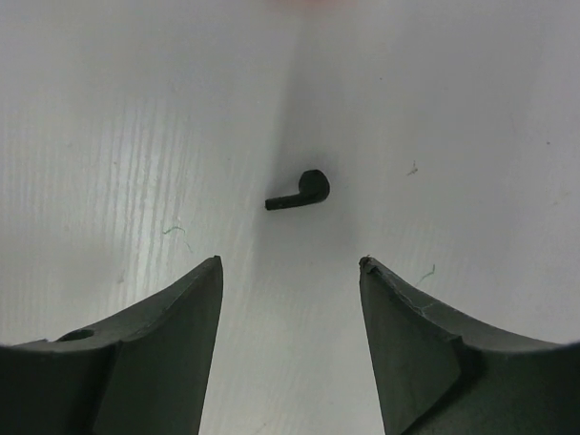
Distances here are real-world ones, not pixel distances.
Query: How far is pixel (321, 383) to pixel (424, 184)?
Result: About 12.6 centimeters, straight-line.
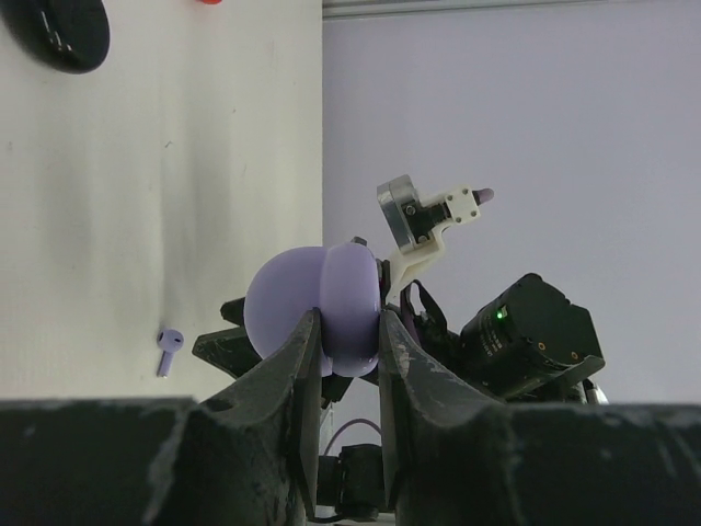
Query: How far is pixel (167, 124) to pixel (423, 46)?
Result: About 66.2 centimeters, straight-line.
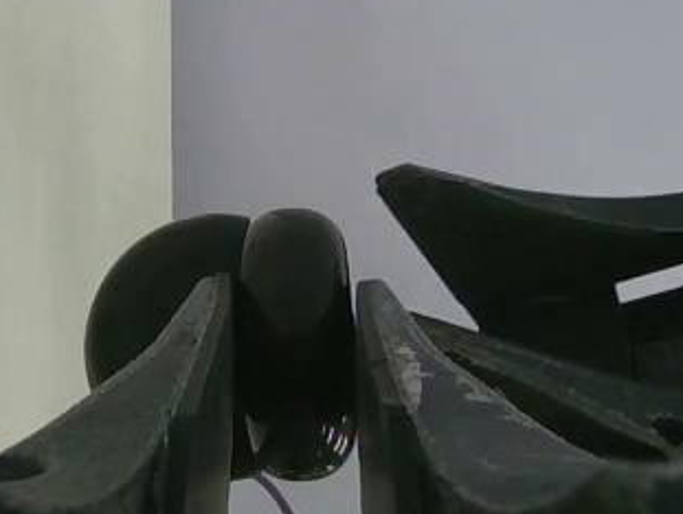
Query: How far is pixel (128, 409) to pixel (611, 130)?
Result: About 72.8 centimeters, straight-line.
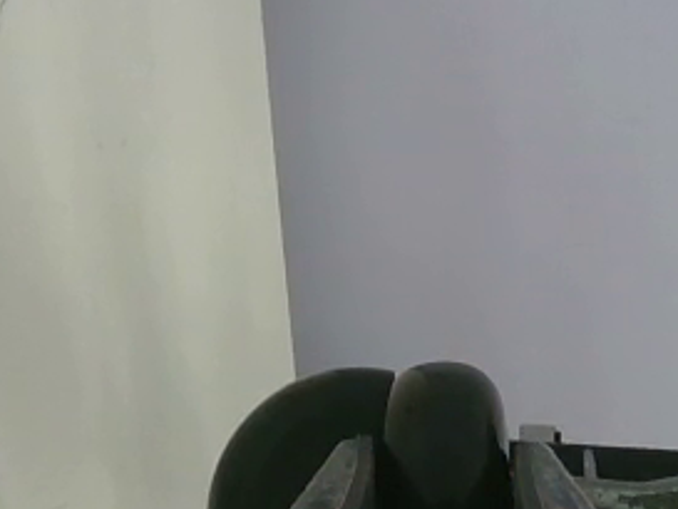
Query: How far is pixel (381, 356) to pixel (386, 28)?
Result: About 26.3 centimeters, straight-line.
